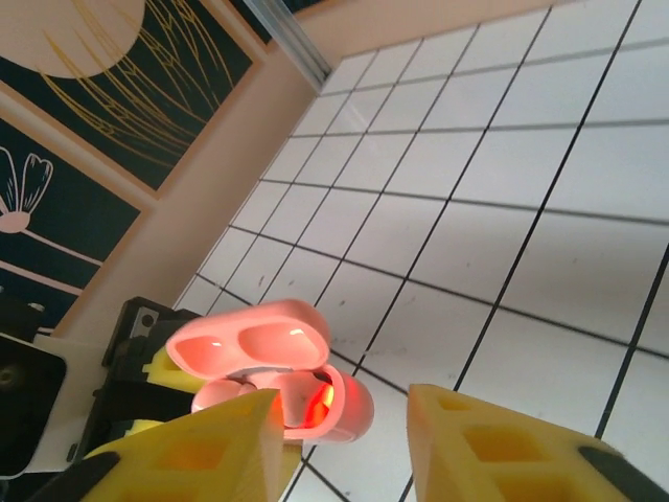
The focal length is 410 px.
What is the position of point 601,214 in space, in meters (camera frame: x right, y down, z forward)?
(0.219, -0.033, 0.336)

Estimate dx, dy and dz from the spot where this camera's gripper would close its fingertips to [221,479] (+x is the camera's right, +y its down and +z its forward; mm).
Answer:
(-18, -3, -36)

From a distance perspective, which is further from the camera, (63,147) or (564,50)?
(63,147)

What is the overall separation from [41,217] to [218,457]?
0.696 m

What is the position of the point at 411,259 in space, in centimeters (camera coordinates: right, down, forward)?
(8.1, 0.5, 43.4)

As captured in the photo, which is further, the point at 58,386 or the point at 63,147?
the point at 63,147

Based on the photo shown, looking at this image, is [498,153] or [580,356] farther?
[498,153]

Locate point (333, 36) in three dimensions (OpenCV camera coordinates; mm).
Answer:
(0, -411, 770)

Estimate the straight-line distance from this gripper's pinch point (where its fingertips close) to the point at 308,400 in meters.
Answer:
0.030

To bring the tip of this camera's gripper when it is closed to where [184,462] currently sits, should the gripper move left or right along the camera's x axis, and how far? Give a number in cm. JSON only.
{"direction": "left", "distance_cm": 2.8}

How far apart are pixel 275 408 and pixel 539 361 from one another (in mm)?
279

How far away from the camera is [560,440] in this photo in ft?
0.209

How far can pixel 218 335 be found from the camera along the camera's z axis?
5.03 inches

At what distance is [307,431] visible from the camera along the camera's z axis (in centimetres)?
11.5

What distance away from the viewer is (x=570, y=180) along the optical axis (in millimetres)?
370

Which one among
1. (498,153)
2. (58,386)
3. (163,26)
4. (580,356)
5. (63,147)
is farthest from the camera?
(163,26)

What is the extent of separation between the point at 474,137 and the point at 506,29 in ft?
0.623

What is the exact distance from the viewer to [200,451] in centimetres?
7.1

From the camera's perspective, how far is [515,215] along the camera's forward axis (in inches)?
15.13

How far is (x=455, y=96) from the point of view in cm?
53.3

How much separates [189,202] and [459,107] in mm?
490

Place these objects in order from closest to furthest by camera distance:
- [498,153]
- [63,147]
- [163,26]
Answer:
[498,153], [63,147], [163,26]

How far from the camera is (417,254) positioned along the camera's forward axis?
0.431m

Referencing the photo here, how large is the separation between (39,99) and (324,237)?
0.462 m

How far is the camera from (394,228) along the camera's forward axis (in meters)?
0.474

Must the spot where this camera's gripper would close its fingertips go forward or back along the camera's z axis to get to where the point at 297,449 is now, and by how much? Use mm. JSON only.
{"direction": "forward", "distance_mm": 45}

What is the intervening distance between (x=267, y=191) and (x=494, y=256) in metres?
0.435
